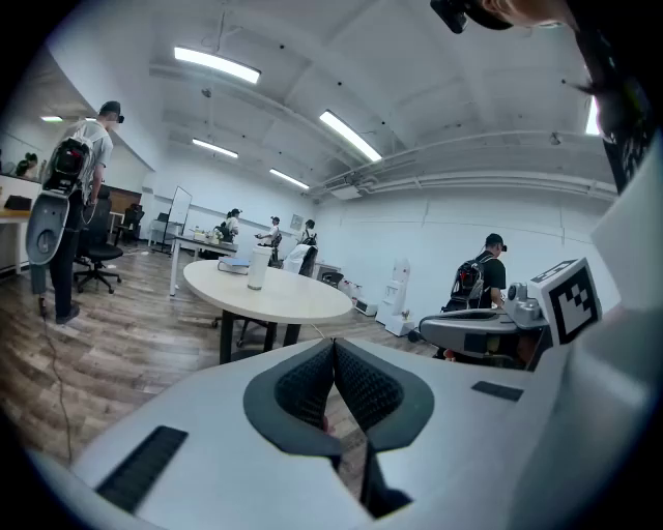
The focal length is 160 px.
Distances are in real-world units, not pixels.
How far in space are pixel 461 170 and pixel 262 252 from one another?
11.957 feet

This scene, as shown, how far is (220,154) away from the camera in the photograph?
372.5 centimetres

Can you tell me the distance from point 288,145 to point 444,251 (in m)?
4.486

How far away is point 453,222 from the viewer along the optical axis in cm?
247.5

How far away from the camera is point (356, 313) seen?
3414mm

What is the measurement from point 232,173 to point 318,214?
139.00 inches

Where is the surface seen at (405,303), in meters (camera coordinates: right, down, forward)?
(1.504, 0.812, 2.946)

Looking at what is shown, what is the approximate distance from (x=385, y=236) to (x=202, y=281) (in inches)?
144.06

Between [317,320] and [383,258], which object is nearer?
[317,320]

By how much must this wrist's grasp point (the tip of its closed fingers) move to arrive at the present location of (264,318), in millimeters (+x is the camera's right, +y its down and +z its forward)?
(-225, 124, 361)

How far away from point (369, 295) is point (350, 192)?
9.583 feet

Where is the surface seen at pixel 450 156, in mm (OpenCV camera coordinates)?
(2410, -2182, 2346)

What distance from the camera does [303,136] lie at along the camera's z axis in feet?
10.192

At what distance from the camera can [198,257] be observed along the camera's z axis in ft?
8.277

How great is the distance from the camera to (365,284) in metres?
3.817

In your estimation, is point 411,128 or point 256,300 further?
point 411,128

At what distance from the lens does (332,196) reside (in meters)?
5.717

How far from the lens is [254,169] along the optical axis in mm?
4499

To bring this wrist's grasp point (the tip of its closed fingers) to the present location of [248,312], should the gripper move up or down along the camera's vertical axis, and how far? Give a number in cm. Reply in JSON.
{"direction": "down", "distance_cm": 10.2}

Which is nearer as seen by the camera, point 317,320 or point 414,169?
point 317,320

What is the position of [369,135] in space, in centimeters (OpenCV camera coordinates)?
(79.8, -271.7, 269.2)

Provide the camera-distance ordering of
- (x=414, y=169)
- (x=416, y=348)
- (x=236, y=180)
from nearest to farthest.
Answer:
(x=416, y=348) → (x=414, y=169) → (x=236, y=180)

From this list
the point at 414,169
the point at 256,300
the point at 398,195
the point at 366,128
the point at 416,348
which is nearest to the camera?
the point at 256,300

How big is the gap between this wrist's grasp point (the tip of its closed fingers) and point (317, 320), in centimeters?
48.9

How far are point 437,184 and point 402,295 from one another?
226.3cm

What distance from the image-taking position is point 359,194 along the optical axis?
165.81 inches

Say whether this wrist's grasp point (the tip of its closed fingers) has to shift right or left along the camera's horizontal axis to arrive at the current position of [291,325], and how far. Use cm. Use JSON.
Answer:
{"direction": "left", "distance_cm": 23.5}
